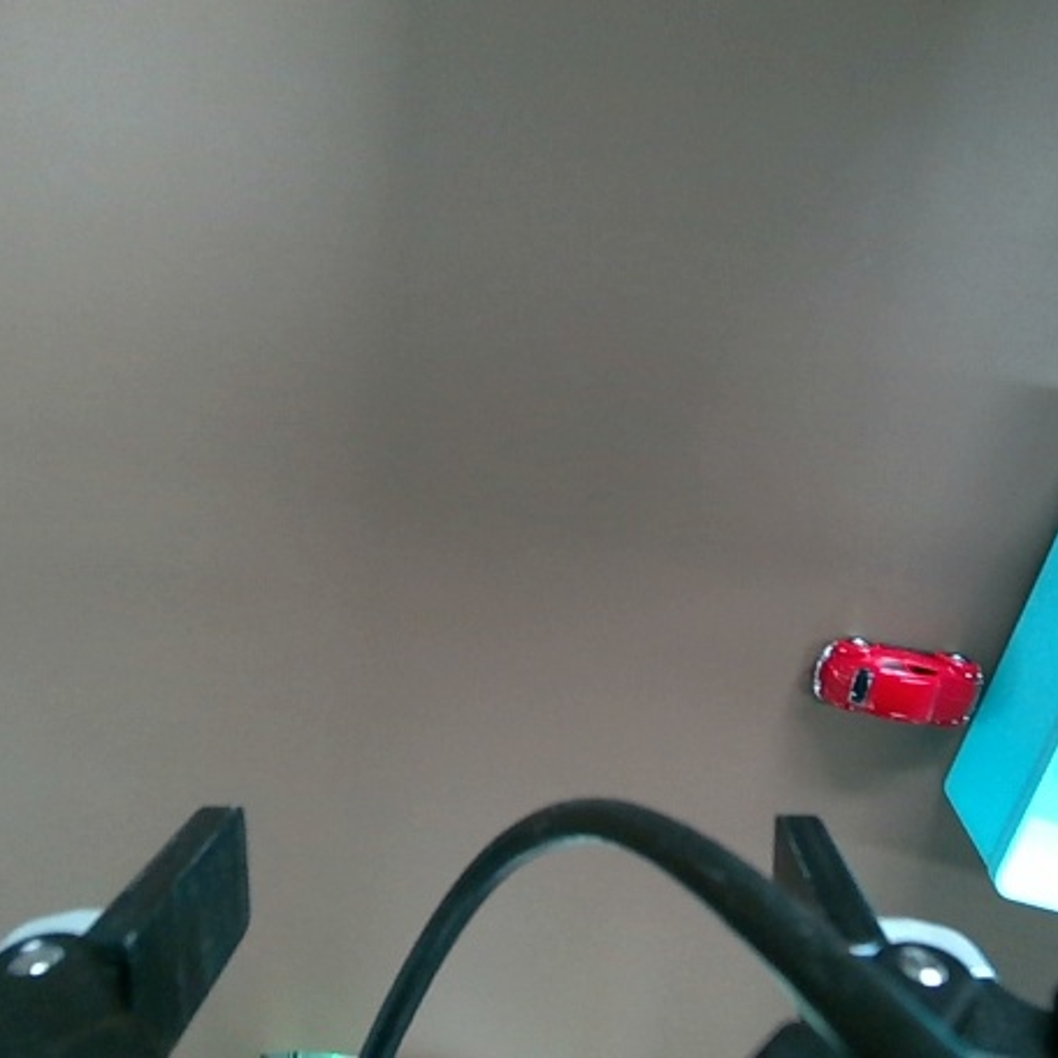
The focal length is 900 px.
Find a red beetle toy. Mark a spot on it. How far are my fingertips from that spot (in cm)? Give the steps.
Where the fingertips would meet: pixel (517, 831), depth: about 16.4 cm
Red beetle toy: pixel (903, 685), depth: about 53.6 cm
Forward = object depth - fingertip depth = 53.6 - 16.4 = 37.2 cm
Right of the fingertips: about 20.6 cm
Down from the fingertips: about 4.8 cm
Total distance = sqrt(forward^2 + right^2 + down^2) = sqrt(37.2^2 + 20.6^2 + 4.8^2) = 42.8 cm
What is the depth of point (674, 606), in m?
0.550
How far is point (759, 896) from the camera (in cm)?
9.6
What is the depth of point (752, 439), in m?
0.525
